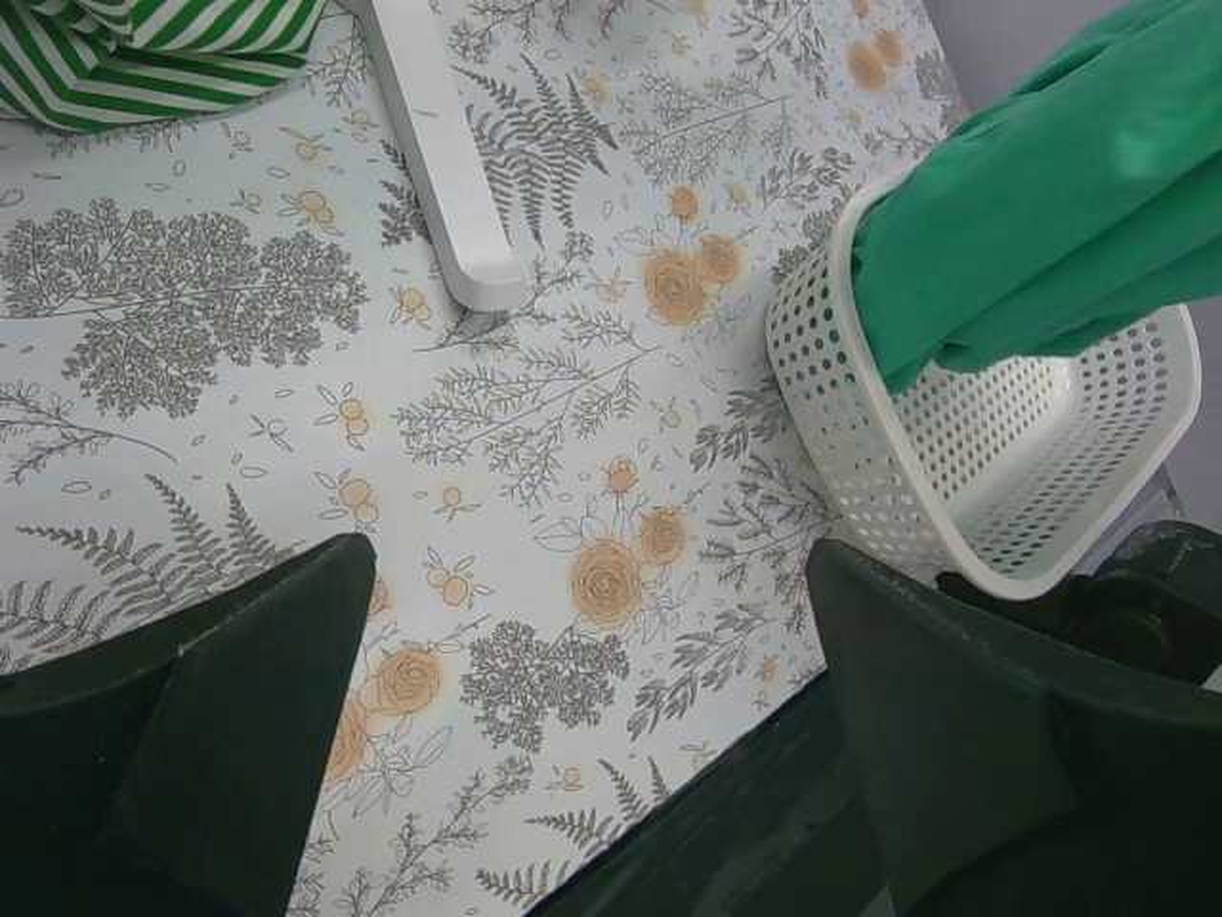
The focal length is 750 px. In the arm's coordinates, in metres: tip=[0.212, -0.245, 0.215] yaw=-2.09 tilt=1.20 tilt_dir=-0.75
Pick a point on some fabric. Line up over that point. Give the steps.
Fabric: at (1058, 220)
Going straight down, the gripper lands at: (355, 610)
Gap right in the image ≈ 0.206 m
Gap up in the image ≈ 0.144 m
Image right, in the arm's axes = (cos(yaw), sin(yaw)) = (cos(-2.09), sin(-2.09)) = (-0.496, -0.868)
Image up, in the arm's axes = (-sin(yaw), cos(yaw)) = (0.868, -0.496)
Move = gap right × image right + gap up × image up = 0.206 × (-0.496, -0.868) + 0.144 × (0.868, -0.496) = (0.023, -0.250) m
Goal = tip + move = (0.212, -0.245) + (0.023, -0.250) = (0.235, -0.495) m
Length of the move = √(0.023² + (-0.250)²) = 0.251 m
Lined up already (within 0.02 m)? 0.251 ≥ 0.02, so no
